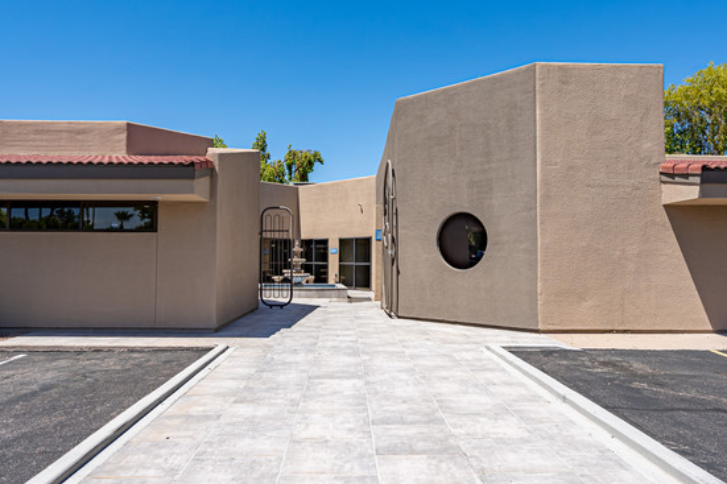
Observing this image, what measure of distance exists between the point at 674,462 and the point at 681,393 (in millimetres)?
2942

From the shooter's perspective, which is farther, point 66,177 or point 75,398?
point 66,177

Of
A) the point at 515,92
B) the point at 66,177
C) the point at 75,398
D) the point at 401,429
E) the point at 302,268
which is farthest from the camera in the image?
the point at 302,268

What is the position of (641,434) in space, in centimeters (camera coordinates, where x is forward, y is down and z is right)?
(515, 202, 292)

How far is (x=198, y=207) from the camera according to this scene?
1151 centimetres

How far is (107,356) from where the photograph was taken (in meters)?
9.09

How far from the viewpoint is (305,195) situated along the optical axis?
2716cm

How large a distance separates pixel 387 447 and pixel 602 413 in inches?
108

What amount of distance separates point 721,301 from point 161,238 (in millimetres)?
13535

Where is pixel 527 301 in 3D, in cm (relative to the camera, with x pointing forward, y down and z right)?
(1192, 145, 398)

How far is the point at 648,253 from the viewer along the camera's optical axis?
11.8 metres

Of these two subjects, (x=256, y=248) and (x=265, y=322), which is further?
(x=256, y=248)

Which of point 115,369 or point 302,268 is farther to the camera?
point 302,268

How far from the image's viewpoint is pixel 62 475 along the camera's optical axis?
4.19 meters

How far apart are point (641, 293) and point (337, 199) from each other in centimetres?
1630

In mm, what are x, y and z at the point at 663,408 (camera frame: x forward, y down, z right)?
(6214, 2106, 3789)

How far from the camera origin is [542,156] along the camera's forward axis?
38.6ft

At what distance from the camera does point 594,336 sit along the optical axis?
11.4 m

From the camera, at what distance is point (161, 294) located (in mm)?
11471

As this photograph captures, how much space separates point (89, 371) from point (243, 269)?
7120 millimetres

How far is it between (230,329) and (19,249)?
5.29m

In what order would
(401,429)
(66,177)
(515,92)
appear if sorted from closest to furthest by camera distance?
(401,429) < (66,177) < (515,92)

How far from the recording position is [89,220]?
37.8 feet
